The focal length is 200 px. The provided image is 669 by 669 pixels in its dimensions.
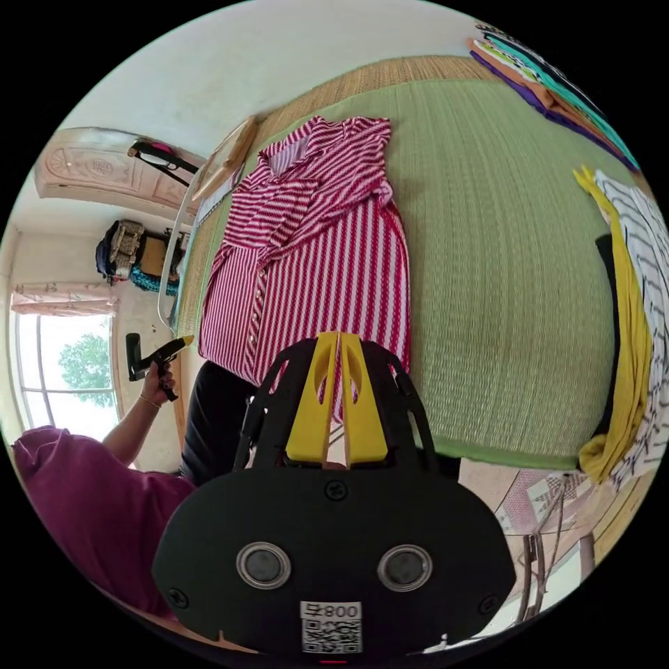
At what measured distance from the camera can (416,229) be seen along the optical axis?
0.744 feet

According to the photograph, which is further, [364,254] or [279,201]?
[279,201]

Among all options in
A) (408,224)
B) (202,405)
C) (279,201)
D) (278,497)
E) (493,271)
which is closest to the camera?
(278,497)

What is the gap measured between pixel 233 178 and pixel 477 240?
81.6 cm

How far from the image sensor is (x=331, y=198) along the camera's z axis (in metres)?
0.291

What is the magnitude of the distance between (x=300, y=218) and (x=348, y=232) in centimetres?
12.4

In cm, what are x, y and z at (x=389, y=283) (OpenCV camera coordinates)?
(6.8, -7.2, 24.1)

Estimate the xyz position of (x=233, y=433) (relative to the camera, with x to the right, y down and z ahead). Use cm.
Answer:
(-30.3, 27.1, 48.3)

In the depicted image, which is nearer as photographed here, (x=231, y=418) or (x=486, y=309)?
(x=486, y=309)

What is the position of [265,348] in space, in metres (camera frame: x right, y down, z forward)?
(-0.142, 0.018, 0.372)

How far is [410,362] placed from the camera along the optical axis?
22.5 cm

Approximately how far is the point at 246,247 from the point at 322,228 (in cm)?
23.4

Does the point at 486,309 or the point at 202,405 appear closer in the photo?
the point at 486,309

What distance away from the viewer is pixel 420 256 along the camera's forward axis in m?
0.223

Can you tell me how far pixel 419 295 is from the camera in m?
0.224

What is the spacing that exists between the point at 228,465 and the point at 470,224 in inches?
28.46

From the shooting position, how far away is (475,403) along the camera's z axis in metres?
0.180

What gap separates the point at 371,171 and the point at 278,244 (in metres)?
0.223

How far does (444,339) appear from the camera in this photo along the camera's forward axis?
205 mm

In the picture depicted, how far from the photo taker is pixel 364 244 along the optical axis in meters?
0.262

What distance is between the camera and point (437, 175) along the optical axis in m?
0.204

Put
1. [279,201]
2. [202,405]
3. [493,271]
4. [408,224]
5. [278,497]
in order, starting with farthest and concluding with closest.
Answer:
[202,405] > [279,201] > [408,224] > [493,271] > [278,497]

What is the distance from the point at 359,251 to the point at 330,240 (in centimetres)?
6.3
